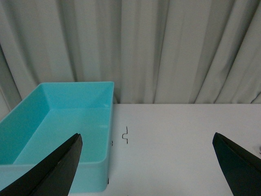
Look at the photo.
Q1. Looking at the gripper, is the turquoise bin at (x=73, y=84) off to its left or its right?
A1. Left, judging by the image.

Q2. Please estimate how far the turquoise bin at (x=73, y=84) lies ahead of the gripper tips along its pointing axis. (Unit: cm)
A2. Around 37.9 centimetres forward.

